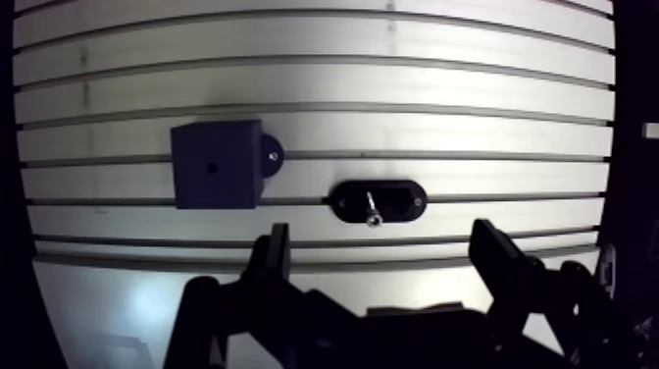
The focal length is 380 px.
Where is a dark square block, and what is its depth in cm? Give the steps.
Position in the image: (216, 147)
Opposite edges: (216, 122), (217, 209)
Size in pixels = √((217 − 216)² + (209 − 122)²) = 87 px
Actual size ≈ 7.7 cm
Depth = focal length × actual size ÷ size in pixels = 380 × 7.7 ÷ 87 = 33.6 cm
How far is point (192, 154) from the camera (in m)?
0.32
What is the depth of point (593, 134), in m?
0.39
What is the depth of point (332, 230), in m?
0.41
